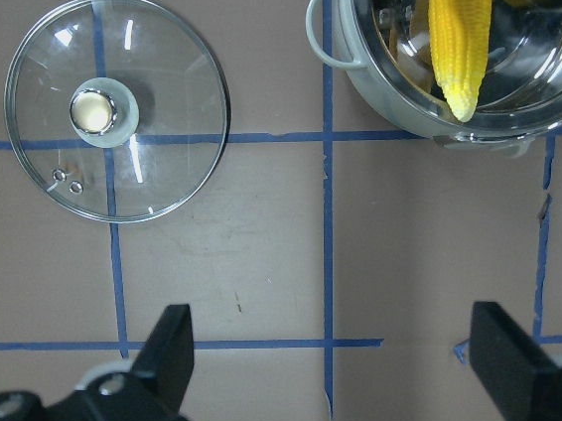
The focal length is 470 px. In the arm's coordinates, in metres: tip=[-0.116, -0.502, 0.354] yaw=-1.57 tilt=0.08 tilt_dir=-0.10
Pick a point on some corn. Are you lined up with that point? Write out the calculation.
Corn: at (460, 10)
Spot straight below the gripper: (312, 196)
Gap right in the image ≈ 0.105 m
Gap up in the image ≈ 0.152 m
Image right, in the arm's axes = (cos(yaw), sin(yaw)) = (cos(-1.57), sin(-1.57)) = (0.001, -1.000)
Image up, in the arm's axes = (-sin(yaw), cos(yaw)) = (1.000, 0.001)
Move = gap right × image right + gap up × image up = 0.105 × (0.001, -1.000) + 0.152 × (1.000, 0.001) = (0.152, -0.105) m
Goal = tip + move = (-0.116, -0.502) + (0.152, -0.105) = (0.036, -0.607) m
Length of the move = √(0.152² + (-0.105)²) = 0.185 m
Lined up (within 0.02 m)? 0.185 ≥ 0.02, so no
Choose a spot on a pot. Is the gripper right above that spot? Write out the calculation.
Pot: at (530, 94)
Spot straight below the gripper: (312, 196)
Gap right in the image ≈ 0.193 m
Gap up in the image ≈ 0.099 m
Image right, in the arm's axes = (cos(yaw), sin(yaw)) = (cos(-1.57), sin(-1.57)) = (0.001, -1.000)
Image up, in the arm's axes = (-sin(yaw), cos(yaw)) = (1.000, 0.001)
Move = gap right × image right + gap up × image up = 0.193 × (0.001, -1.000) + 0.099 × (1.000, 0.001) = (0.099, -0.193) m
Goal = tip + move = (-0.116, -0.502) + (0.099, -0.193) = (-0.017, -0.695) m
Length of the move = √(0.099² + (-0.193)²) = 0.217 m
Lined up (within 0.02 m)? 0.217 ≥ 0.02, so no
